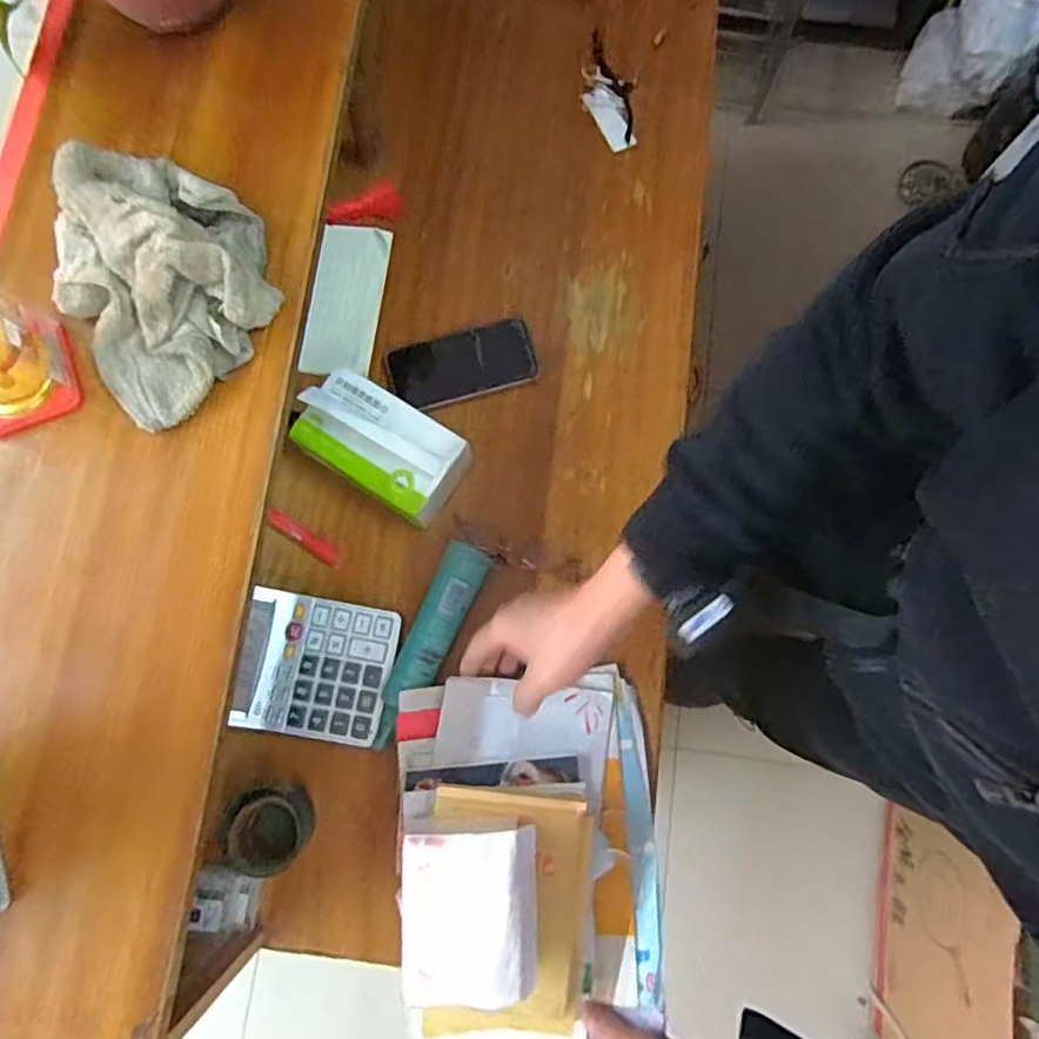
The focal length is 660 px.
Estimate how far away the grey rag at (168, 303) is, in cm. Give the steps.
Endpoints: (160, 158), (160, 432)
Physical size: about 20.6 cm
Apparent size = 432 - 158 = 274 px
Depth = focal length * physical size / apparent size = 660 * 20.6 / 274 = 49.6 cm
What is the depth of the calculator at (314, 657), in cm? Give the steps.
Endpoints: (239, 654), (387, 682)
Physical size: about 14.6 cm
Apparent size = sqrt((387 - 239)^2 + (682 - 654)^2) = 151 px
Depth = focal length * physical size / apparent size = 660 * 14.6 / 151 = 63.8 cm
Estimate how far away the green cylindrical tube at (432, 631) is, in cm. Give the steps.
Endpoints: (475, 546), (374, 748)
Physical size: about 21.9 cm
Apparent size = sqrt((475 - 374)^2 + (748 - 546)^2) = 226 px
Depth = focal length * physical size / apparent size = 660 * 21.9 / 226 = 64.0 cm
